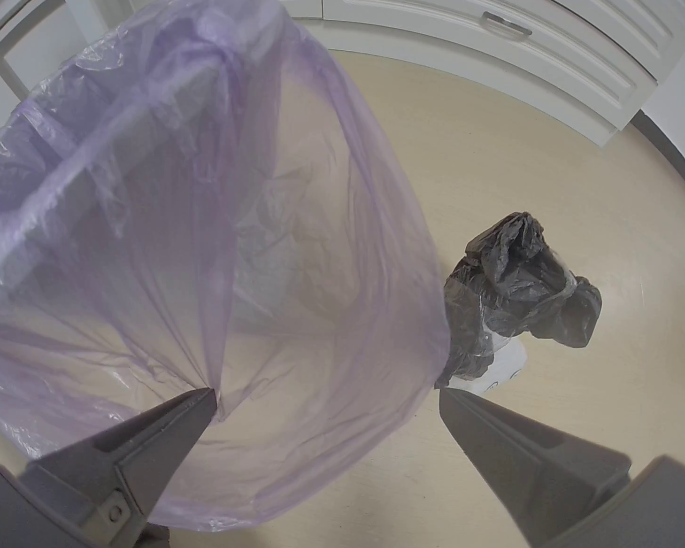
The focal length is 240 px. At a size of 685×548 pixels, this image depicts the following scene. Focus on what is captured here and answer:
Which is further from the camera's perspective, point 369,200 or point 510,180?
point 510,180

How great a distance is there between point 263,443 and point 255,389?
0.057m

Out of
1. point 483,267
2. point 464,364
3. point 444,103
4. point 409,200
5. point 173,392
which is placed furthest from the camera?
point 444,103

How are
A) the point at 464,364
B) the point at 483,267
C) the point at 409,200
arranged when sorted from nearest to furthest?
the point at 483,267, the point at 464,364, the point at 409,200

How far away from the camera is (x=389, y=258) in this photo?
0.265m

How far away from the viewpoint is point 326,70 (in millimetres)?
434

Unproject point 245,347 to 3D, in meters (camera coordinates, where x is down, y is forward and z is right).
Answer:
(0.079, 0.241, -0.102)

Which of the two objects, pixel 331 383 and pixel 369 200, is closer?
pixel 331 383

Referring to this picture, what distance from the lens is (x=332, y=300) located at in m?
0.269

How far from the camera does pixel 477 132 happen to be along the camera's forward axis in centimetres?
38.5

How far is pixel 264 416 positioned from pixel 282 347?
2.99 inches

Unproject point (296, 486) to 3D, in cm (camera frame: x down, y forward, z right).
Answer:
(21.8, 19.7, -4.3)

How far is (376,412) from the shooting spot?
229mm

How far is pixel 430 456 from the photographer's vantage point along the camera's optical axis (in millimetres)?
213

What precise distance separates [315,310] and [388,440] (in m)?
0.160

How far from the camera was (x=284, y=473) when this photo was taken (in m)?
0.202

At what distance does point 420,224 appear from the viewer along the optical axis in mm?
302

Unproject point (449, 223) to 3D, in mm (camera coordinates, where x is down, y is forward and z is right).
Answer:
(-67, 309, 144)

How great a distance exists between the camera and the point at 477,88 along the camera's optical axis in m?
0.450

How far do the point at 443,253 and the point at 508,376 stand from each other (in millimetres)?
158

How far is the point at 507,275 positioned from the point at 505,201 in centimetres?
27.7

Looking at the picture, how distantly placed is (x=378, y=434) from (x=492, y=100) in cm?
67.0
